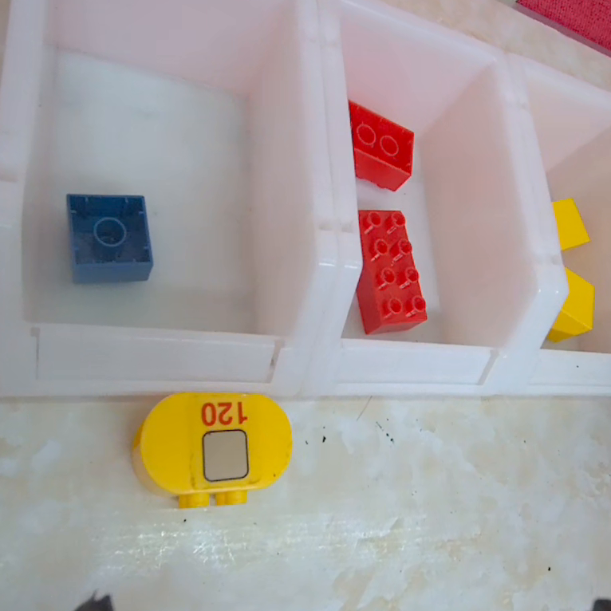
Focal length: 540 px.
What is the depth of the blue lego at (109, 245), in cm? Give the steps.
Physical size: about 3.6 cm
Edge pixels: (107, 195), (111, 281)
Size in the image = sqrt((111 - 107)^2 + (281 - 195)^2) = 86 px
Distance = focal length * physical size / size in the image = 540 * 3.6 / 86 = 22.6 cm
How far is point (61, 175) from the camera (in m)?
0.255
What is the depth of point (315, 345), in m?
0.236
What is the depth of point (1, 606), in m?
0.200
